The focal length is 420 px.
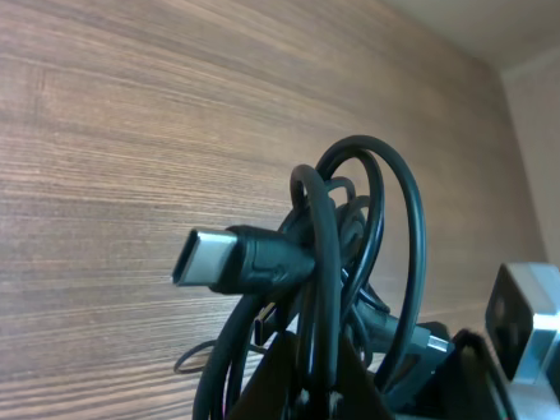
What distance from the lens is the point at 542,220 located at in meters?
0.844

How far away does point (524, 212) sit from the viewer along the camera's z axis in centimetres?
81.9

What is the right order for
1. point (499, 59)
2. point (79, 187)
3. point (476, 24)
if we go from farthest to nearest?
point (499, 59)
point (476, 24)
point (79, 187)

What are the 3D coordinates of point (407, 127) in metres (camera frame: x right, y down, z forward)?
(0.196, -0.127, 0.619)

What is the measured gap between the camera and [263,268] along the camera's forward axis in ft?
0.305

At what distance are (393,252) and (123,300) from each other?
1.096 feet

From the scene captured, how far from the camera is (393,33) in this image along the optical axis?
66.7cm

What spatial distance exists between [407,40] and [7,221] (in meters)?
0.643

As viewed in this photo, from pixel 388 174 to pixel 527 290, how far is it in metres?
0.398

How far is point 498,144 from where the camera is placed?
818 mm

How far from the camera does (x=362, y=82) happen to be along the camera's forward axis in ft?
1.898

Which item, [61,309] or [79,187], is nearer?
[61,309]

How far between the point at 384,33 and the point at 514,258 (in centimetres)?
46.9

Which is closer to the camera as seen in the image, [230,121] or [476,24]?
[230,121]

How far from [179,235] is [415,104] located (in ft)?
1.528

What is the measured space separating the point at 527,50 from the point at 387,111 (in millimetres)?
504

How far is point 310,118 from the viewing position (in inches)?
19.46

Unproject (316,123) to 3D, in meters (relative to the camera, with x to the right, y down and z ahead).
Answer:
(0.046, -0.105, 0.499)

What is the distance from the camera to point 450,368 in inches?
8.33

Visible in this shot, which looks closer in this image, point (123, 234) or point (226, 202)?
point (123, 234)

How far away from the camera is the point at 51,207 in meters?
0.307

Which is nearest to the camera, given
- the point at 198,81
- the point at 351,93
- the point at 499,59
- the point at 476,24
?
the point at 198,81

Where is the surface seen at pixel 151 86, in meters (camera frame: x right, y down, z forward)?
(-0.114, -0.111, 0.378)
